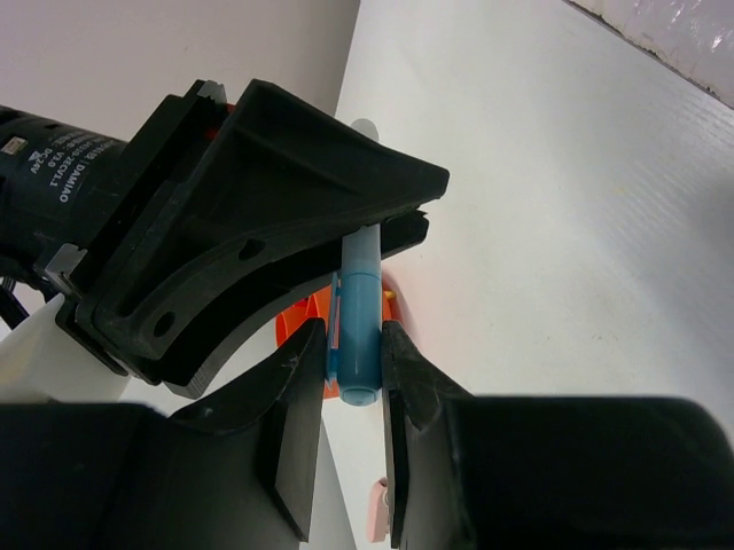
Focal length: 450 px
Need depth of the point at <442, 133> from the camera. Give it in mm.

Estimated at 392 millimetres.

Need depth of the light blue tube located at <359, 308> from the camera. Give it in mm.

Estimated at 150 millimetres.

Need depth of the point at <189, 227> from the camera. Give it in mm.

Estimated at 133 millimetres.

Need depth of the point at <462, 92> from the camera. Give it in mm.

Estimated at 360 millimetres.

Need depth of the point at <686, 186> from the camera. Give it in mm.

Estimated at 204 millimetres.

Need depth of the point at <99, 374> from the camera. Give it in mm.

Estimated at 142 millimetres.

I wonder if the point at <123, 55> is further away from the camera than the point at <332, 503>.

no

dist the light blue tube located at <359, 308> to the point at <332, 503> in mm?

They're about 715 millimetres apart.

